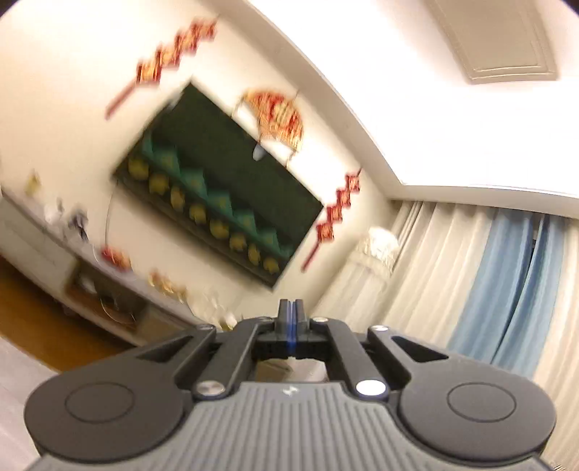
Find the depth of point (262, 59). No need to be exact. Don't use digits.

One hundred eighty centimetres

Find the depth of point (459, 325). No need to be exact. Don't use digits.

One hundred seventy-nine centimetres

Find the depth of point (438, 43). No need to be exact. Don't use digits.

One hundred eighteen centimetres

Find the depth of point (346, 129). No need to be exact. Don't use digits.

Two hundred twenty-five centimetres

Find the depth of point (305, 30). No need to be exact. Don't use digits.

One hundred fifty-seven centimetres

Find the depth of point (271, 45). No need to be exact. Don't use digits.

One hundred seventy-two centimetres

